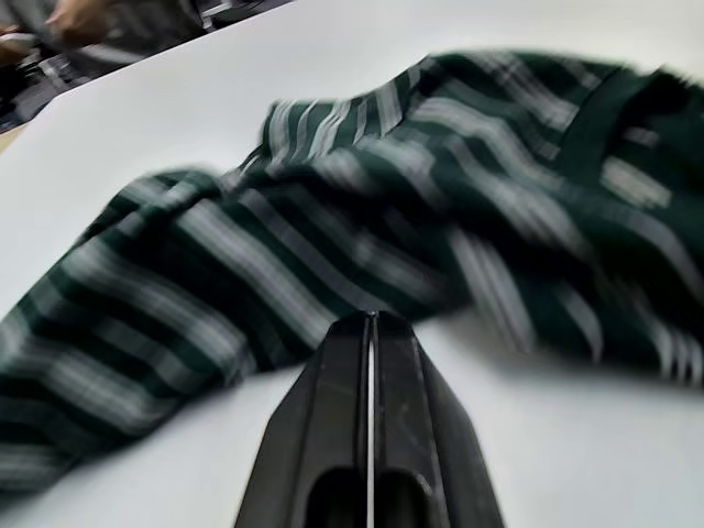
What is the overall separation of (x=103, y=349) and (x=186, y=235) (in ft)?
0.189

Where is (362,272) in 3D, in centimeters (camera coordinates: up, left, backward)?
(0.5, -0.2, -13.6)

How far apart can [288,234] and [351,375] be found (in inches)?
3.27

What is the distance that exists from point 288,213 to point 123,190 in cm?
7.9

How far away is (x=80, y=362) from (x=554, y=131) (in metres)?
0.246

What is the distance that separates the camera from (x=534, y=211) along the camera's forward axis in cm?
10.7

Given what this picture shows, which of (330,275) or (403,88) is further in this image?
(403,88)

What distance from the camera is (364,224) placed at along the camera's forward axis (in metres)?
0.136

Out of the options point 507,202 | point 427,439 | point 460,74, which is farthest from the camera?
point 460,74

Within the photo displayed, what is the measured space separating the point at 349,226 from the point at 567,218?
0.076m

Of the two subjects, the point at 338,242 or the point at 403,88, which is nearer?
the point at 338,242

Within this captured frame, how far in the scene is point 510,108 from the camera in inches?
7.36

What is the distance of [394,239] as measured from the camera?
133 mm

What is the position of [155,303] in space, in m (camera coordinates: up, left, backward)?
(-0.007, 0.085, -0.139)

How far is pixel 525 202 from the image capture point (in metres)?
0.108

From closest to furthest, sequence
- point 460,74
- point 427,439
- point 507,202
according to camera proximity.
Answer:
point 427,439
point 507,202
point 460,74

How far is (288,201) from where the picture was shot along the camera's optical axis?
13.3 centimetres

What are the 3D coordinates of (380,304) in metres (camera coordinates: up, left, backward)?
(-0.008, -0.008, -0.131)

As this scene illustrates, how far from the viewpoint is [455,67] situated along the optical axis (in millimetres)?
204

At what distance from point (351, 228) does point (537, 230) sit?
6.7 cm

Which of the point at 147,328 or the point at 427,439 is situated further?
the point at 147,328

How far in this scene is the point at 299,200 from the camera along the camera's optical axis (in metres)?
0.134

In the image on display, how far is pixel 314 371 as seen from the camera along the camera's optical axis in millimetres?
68
